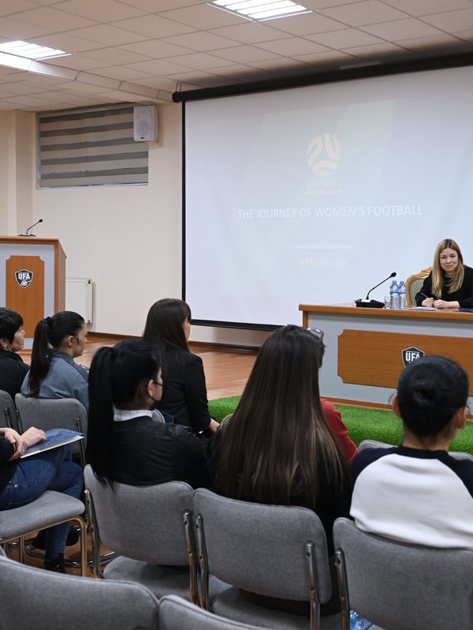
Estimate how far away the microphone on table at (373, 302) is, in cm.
469.1
